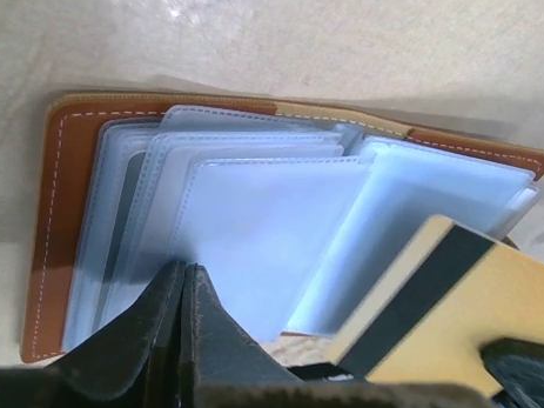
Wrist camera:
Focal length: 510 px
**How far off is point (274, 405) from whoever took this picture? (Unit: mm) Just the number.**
32

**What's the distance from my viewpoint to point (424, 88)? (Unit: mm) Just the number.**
155

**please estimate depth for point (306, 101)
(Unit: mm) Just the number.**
138

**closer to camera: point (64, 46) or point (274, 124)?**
point (64, 46)

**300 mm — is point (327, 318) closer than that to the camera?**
Yes

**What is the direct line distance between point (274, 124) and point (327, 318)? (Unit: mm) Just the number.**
97

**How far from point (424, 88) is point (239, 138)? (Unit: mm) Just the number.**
64

